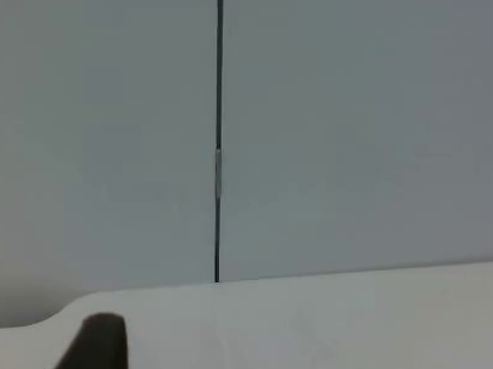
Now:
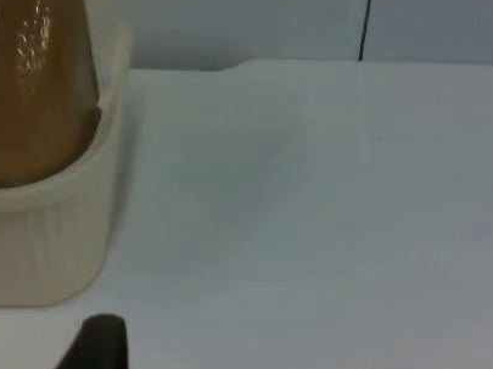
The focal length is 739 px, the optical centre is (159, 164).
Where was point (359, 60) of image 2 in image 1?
[216, 281]
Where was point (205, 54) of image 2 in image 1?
[17, 296]
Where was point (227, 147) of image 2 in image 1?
out of view
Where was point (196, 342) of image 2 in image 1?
out of view
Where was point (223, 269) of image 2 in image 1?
out of view
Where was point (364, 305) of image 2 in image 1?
out of view
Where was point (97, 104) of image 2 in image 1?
out of view
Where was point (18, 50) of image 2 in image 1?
out of view
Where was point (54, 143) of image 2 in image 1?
out of view
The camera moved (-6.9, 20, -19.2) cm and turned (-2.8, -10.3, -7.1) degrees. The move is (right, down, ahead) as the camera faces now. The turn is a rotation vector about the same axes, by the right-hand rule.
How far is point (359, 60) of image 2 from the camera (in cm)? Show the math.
Same point in image 1: (216, 281)
Lens distortion: small
With the camera's turn undone = (216, 281) rotated by (2.8, 10.3, 7.1) degrees = (339, 262)
Disparity in y = 262 − 60 = 202 px
Pixels from centre = 262 − 164 = 98 px
Depth = (focal length × move down − pixels from centre × move ahead) / disparity = (739 × 20 − 98 × (-19.2)) / 202 = (14780 − (-1881.6)) / 202 = 16661.6 / 202 = 82.5 cm
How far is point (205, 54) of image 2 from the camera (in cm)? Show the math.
Same point in image 1: (17, 296)
Lens distortion: small
With the camera's turn undone = (17, 296) rotated by (2.8, 10.3, 7.1) degrees = (139, 247)
Disparity in y = 247 − 54 = 193 px
Pixels from centre = 247 − 164 = 83 px
Depth = (focal length × move down − pixels from centre × move ahead) / disparity = (739 × 20 − 83 × (-19.2)) / 193 = (14780 − (-1593.6)) / 193 = 16373.6 / 193 = 84.8 cm
